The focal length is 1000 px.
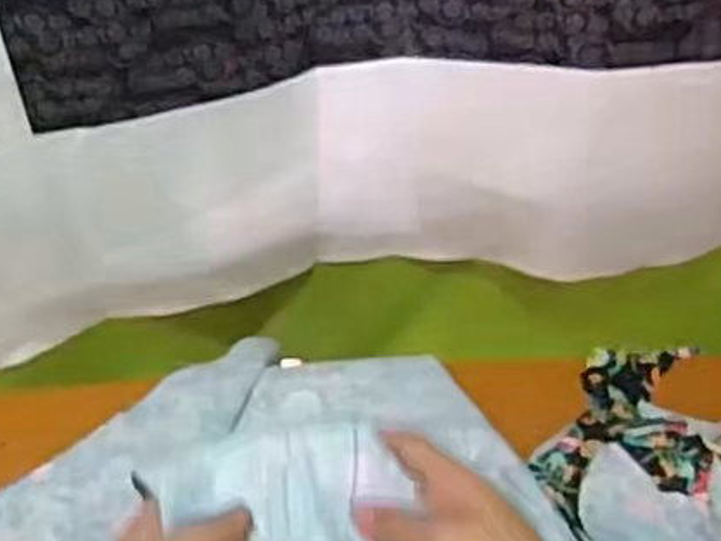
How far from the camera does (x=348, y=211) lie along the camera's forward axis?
0.884 meters

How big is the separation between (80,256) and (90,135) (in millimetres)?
122

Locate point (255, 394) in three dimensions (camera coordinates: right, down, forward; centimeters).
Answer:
(-8.1, 9.5, 74.6)

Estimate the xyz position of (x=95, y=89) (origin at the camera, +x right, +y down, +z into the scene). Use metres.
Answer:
(-0.186, -0.126, 0.699)

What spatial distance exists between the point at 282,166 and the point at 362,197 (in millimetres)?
84

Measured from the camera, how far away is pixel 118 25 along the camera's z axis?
0.665 m

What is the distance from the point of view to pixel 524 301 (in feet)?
3.468

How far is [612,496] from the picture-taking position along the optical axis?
0.697m

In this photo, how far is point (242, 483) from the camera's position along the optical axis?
0.446 m

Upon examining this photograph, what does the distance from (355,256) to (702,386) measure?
1.062ft

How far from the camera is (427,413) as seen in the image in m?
0.724

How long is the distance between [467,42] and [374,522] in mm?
441

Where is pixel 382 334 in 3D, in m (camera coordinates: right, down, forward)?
(0.020, 0.068, 1.045)

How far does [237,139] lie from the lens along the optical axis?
0.788m

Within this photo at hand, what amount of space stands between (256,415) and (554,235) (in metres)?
0.343

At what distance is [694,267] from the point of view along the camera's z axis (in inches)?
41.36

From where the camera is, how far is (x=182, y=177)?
793 mm

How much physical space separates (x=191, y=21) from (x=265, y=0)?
0.054 metres
